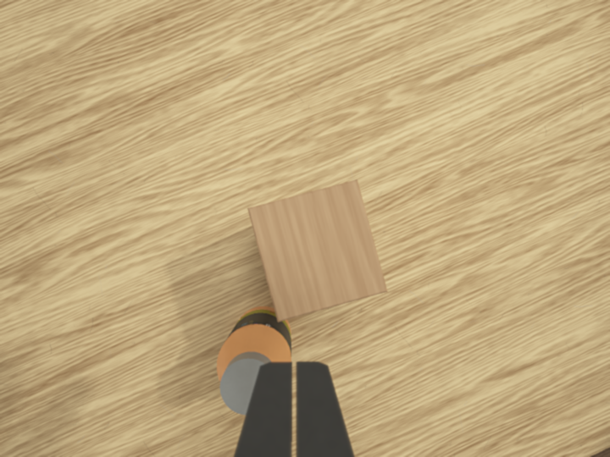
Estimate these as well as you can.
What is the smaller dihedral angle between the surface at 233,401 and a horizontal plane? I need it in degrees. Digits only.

0

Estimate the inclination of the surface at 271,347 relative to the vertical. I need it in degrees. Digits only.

24

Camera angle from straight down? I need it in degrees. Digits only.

3

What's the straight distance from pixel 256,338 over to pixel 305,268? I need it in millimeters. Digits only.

70

